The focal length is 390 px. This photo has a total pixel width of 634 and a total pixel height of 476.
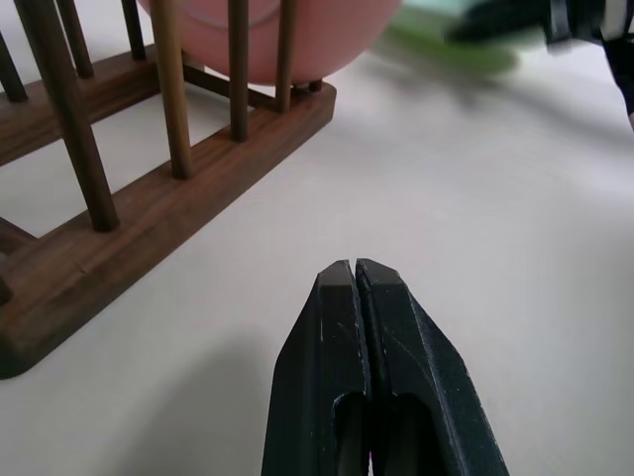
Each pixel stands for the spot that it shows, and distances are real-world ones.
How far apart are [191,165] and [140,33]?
0.12 m

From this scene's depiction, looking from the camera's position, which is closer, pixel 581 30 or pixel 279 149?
pixel 279 149

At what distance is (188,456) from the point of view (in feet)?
0.33

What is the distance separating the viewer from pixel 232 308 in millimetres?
138

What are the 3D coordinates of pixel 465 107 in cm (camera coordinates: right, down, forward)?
(10.9, -9.8, 28.8)

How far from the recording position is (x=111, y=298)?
0.13 metres

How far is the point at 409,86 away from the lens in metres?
0.30

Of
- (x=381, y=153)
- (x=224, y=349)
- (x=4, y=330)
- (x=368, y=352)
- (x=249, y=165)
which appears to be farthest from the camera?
(x=381, y=153)

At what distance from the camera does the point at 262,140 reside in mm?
183

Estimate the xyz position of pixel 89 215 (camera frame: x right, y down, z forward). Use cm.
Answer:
(-7.8, -0.8, 13.2)

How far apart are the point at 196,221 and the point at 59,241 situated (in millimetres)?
49

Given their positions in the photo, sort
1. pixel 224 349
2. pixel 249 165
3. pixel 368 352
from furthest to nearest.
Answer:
pixel 249 165 > pixel 224 349 > pixel 368 352

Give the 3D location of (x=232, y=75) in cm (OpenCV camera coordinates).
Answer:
(-3.5, -6.7, 15.8)

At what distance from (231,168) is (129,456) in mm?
111

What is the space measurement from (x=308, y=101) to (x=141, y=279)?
131mm

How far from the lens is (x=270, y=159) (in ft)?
0.64

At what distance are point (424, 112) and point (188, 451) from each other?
0.25 metres

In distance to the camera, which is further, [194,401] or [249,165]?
[249,165]

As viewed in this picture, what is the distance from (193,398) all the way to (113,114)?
0.17 m

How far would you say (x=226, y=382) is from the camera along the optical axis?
0.12 m

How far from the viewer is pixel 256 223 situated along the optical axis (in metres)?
0.17

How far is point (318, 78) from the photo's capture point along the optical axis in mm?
218
